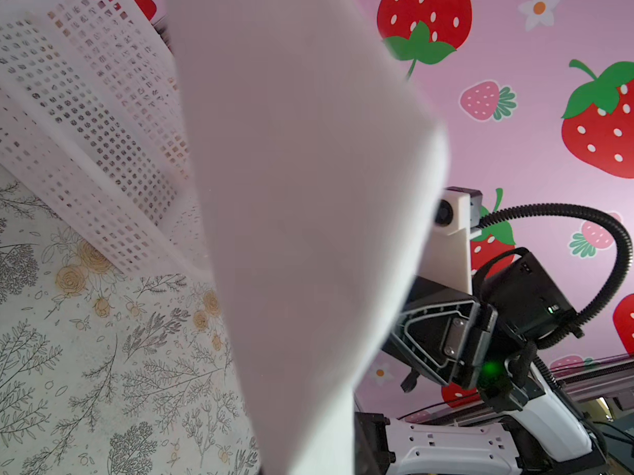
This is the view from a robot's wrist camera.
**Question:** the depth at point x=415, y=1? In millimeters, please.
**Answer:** Approx. 620 millimeters.

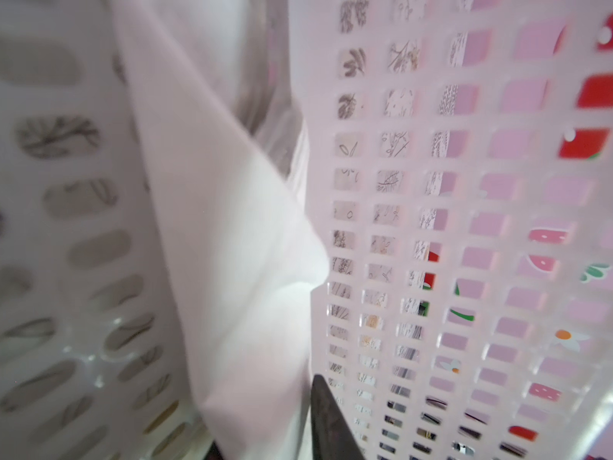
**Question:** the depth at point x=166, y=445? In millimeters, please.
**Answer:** Approx. 74 millimeters.

